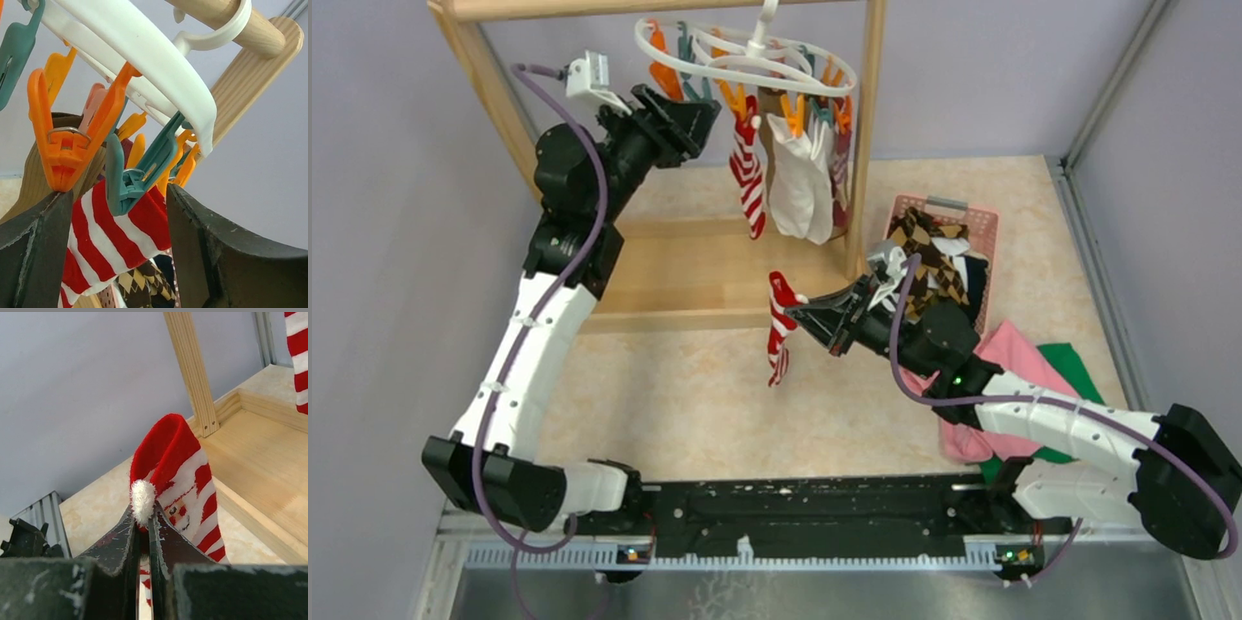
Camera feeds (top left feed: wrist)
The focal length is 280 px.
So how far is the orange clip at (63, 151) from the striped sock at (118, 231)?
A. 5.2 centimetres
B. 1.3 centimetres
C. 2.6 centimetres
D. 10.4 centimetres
D
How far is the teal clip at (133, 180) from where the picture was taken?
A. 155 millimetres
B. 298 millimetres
A
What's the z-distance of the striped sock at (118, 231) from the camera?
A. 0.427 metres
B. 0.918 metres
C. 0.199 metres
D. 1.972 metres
C
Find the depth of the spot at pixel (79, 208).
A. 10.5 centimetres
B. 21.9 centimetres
B
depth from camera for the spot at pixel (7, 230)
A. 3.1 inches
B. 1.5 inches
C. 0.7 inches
A
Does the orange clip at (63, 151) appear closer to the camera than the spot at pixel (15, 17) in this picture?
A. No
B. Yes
B
